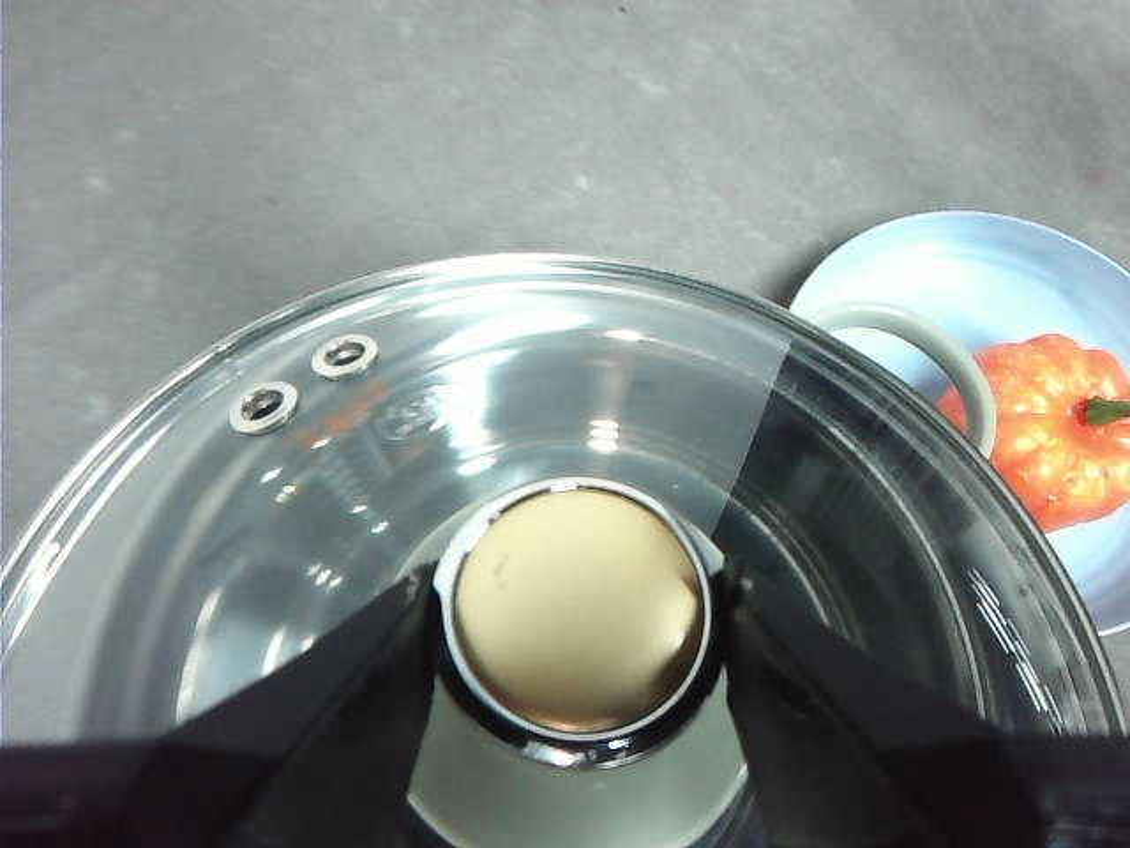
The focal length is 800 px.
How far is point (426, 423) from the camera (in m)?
0.22
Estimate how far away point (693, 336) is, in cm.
22.6
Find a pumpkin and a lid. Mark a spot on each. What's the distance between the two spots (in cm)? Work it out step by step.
Pumpkin: pixel (1054, 424), depth ≈ 32.2 cm
Lid: pixel (354, 477), depth ≈ 21.5 cm
Offset across the image ≈ 25.1 cm
Depth offset = 32.2 - 21.5 = 10.7 cm
Total distance = sqrt(offset across the image^2 + depth offset^2) = sqrt(25.1^2 + 10.7^2) = 27.3 cm
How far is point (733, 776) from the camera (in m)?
0.13
